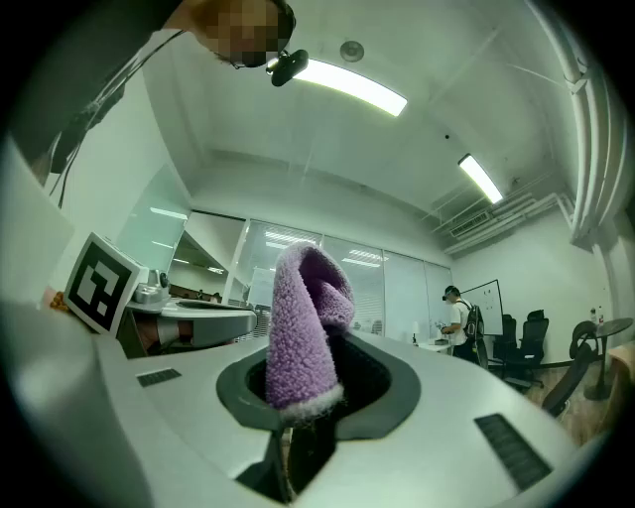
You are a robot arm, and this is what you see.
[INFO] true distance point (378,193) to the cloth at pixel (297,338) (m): 3.22
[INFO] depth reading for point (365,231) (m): 2.49
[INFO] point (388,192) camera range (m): 2.57
